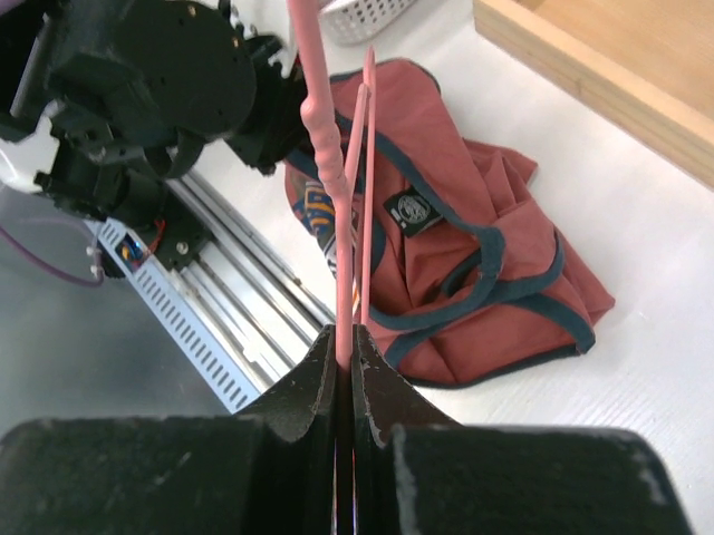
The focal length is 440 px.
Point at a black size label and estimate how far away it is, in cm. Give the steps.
Position in the image: (409, 211)
Edge pixels: (396, 222), (426, 201)
Apparent size = sqrt((426 - 396)^2 + (222 - 201)^2) = 37 px
Actual size ≈ 3.0 cm
Distance = focal length * actual size / apparent size = 440 * 3.0 / 37 = 35.7 cm
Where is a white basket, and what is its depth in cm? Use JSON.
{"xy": [350, 21], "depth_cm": 44.6}
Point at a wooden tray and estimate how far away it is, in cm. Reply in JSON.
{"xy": [636, 58], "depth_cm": 39.1}
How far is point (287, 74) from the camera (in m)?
0.273
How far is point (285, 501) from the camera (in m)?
0.041
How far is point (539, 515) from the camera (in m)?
0.029
